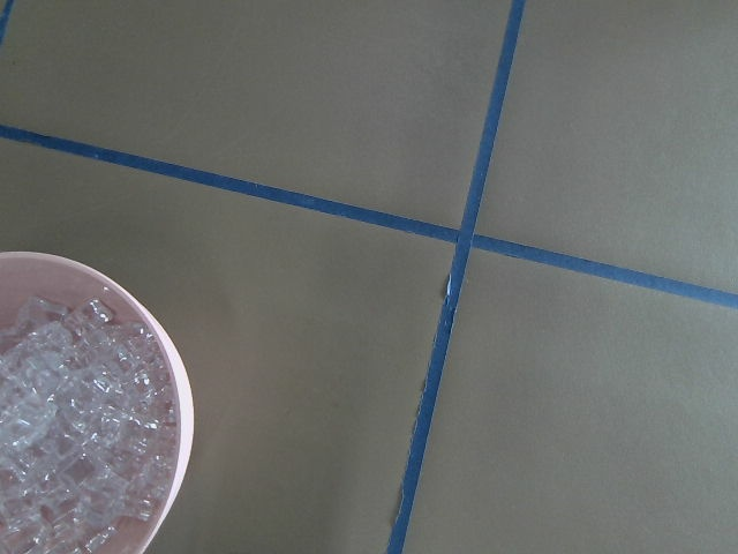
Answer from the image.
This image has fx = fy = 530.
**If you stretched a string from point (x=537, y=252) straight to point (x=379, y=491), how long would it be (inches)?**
about 8.0 inches

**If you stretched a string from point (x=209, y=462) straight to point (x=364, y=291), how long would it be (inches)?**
about 6.3 inches

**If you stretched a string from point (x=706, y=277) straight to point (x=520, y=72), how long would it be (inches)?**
about 8.1 inches

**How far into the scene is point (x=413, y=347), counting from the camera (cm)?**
about 38.2 centimeters

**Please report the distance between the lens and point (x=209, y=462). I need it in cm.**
about 37.1 centimeters

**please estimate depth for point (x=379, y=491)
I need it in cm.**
about 36.6 centimeters

